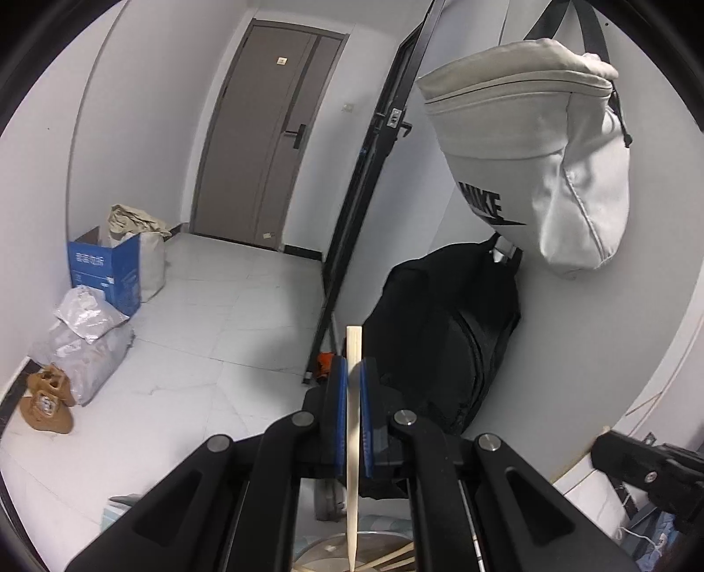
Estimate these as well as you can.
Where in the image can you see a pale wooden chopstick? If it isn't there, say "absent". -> x=353, y=345
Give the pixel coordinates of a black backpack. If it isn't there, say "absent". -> x=445, y=334
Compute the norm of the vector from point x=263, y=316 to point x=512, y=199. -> Point x=263, y=316 and point x=512, y=199 are 1291 mm apart.
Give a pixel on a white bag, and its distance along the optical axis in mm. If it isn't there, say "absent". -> x=541, y=145, 142 mm
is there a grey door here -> Yes
